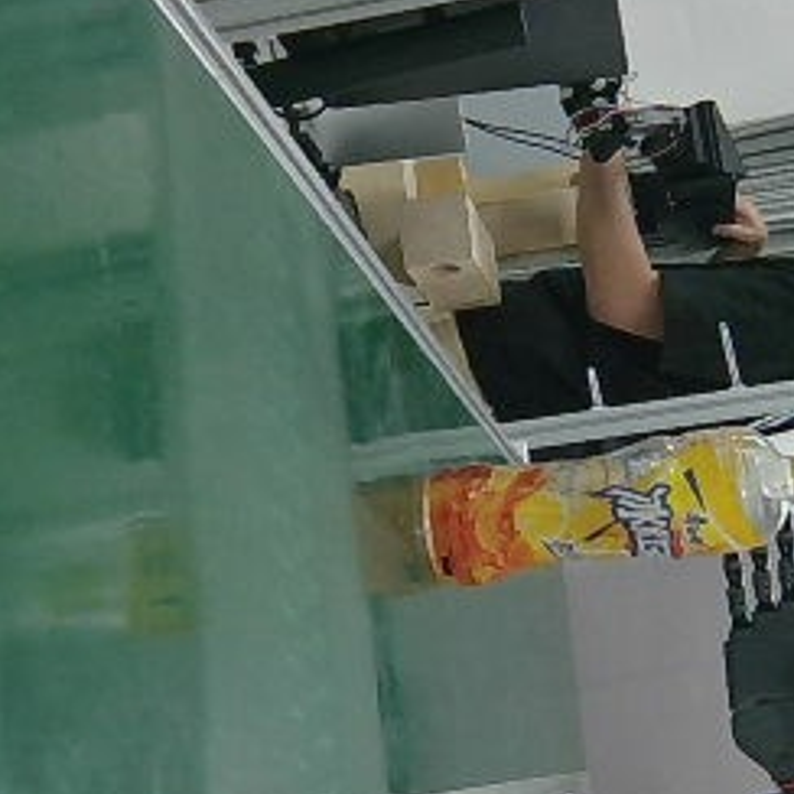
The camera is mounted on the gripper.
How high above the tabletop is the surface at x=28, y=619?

around 0.000 m

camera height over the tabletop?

around 0.132 m

